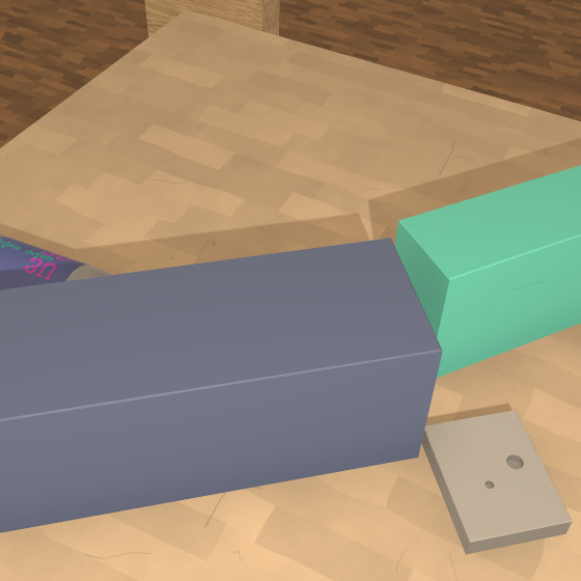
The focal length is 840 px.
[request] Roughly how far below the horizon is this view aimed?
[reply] Around 45 degrees
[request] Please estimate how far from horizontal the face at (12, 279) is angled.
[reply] Around 41 degrees
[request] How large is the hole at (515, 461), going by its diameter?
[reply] Around 0.010 m
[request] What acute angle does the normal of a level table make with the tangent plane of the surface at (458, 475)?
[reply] Around 90 degrees
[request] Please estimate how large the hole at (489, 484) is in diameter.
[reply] Around 0.005 m
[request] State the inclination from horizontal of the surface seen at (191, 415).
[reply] Around 90 degrees
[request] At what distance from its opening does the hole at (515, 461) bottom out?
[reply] Around 0.006 m
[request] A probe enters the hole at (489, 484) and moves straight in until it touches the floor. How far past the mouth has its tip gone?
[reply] Around 0.004 m
